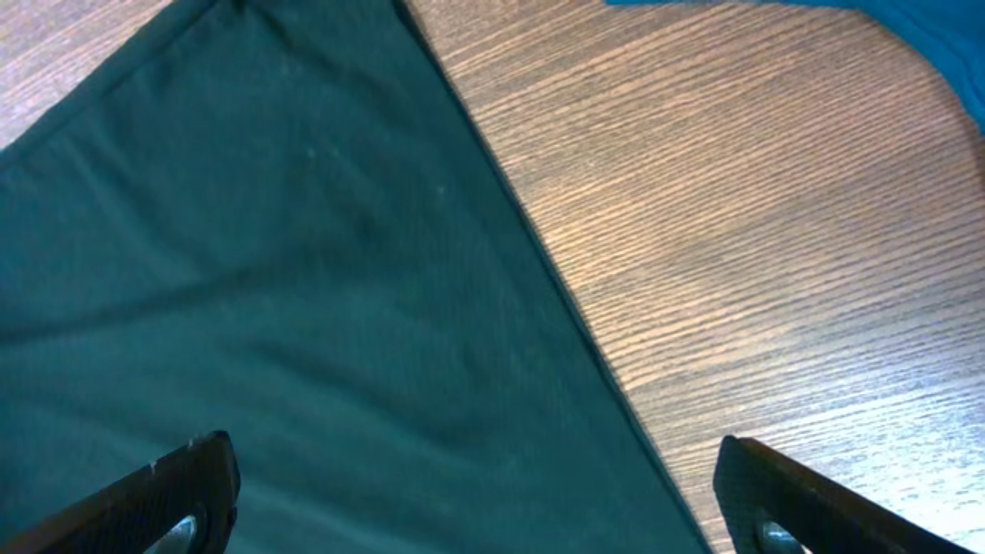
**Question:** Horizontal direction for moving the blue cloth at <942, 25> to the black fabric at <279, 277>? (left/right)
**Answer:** left

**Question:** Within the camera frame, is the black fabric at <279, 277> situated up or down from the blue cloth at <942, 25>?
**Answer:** down

